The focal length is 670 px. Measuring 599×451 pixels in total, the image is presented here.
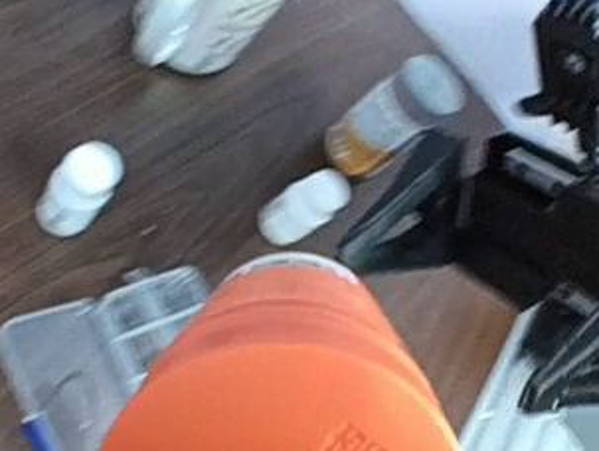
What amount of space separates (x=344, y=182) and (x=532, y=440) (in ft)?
0.914

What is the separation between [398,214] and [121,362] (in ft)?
0.637

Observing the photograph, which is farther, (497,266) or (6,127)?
(6,127)

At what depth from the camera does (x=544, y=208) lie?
27.1cm

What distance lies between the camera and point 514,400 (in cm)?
54.6

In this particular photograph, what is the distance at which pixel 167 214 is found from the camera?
0.434m

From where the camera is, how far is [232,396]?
8.1 cm

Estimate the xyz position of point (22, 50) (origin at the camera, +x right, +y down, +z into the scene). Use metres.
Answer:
(-0.191, -0.119, 0.420)

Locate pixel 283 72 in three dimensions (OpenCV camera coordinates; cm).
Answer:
(-1.3, -13.1, 55.9)

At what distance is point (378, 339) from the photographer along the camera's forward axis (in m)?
0.096

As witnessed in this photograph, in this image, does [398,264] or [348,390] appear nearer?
[348,390]

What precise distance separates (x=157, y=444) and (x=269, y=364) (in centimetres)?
1.8

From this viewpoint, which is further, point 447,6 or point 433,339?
point 447,6

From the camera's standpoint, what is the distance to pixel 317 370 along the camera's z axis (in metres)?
0.081

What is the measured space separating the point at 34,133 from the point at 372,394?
37.5cm

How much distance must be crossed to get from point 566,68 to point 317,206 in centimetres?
23.2

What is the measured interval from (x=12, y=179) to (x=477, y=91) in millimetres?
538

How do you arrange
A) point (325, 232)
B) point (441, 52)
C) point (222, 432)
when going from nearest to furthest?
point (222, 432) → point (325, 232) → point (441, 52)

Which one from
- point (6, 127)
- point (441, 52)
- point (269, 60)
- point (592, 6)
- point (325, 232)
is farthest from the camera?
point (441, 52)

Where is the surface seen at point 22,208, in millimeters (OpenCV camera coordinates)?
(-166, -9, 377)

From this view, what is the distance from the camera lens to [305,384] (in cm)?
8.1

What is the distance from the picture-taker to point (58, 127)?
1.356ft

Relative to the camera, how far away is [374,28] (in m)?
0.667
